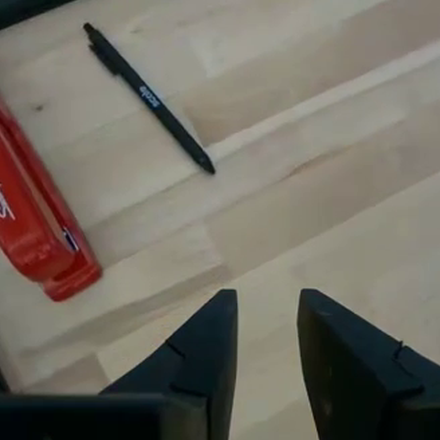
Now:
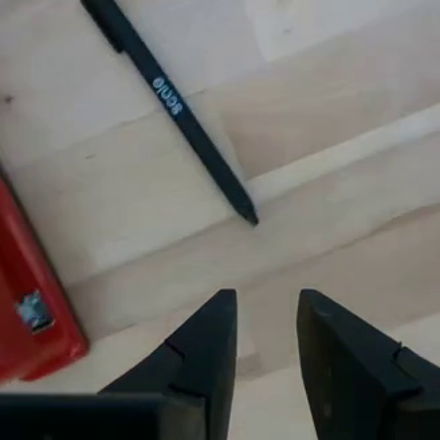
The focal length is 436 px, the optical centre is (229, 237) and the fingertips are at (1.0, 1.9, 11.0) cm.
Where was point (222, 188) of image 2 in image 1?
[190, 153]
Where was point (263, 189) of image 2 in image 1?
[216, 153]
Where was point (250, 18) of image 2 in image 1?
[197, 52]
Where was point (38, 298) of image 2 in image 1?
[67, 231]
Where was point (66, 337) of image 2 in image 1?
[87, 263]
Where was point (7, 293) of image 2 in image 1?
[52, 216]
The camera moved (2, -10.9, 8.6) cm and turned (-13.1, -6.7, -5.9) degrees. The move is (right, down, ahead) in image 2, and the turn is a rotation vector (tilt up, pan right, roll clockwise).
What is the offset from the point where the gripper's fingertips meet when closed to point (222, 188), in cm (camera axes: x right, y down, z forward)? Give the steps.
In image 1: (190, 153)
Lens distortion: small
Without the rotation = (190, 153) rotated by (13.1, 6.7, 5.9) degrees = (255, 42)
Parallax in y = 42 − 188 = -146 px
Pixels from centre = 42 − 237 = -195 px
Depth = (focal length × move down − pixels from centre × move ahead) ÷ parallax = (436 × (-10.9) − (-195) × 8.6) ÷ (-146) = (-4752.4 − (-1677)) ÷ (-146) = -3075.4 ÷ (-146) = 21.1 cm
Right of the camera = (x − centre x) × depth ÷ focal length = (222 − 229) × 21.1 ÷ 436 = -0.3 cm
Down from the camera = (y − centre y) × depth ÷ focal length = (188 − 237) × 21.1 ÷ 436 = -2.4 cm
Offset = (right, down, depth) − fingertips = (-0.3, -2.4, 21.1) − (1.0, 1.9, 11.0) = (-1.3, -4.3, 10.1) cm
If I closed now, would that point be between the fingertips? no
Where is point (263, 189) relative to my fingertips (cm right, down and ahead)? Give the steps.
In image 1: (216, 153)
Lens distortion: small
Without the rotation = (216, 153) rotated by (13.1, 6.7, 5.9) degrees = (283, 44)
Parallax in y = 44 − 189 = -145 px
Pixels from centre = 44 − 237 = -193 px
Depth = (focal length × move down − pixels from centre × move ahead) ÷ parallax = (436 × (-10.9) − (-193) × 8.6) ÷ (-145) = (-4752.4 − (-1659.8)) ÷ (-145) = -3092.6 ÷ (-145) = 21.3 cm
Right of the camera = (x − centre x) × depth ÷ focal length = (263 − 229) × 21.3 ÷ 436 = 1.7 cm
Down from the camera = (y − centre y) × depth ÷ focal length = (189 − 237) × 21.3 ÷ 436 = -2.3 cm
Offset = (right, down, depth) − fingertips = (1.7, -2.3, 21.3) − (1.0, 1.9, 11.0) = (0.7, -4.2, 10.3) cm
If I closed now, would that point be between the fingertips? no
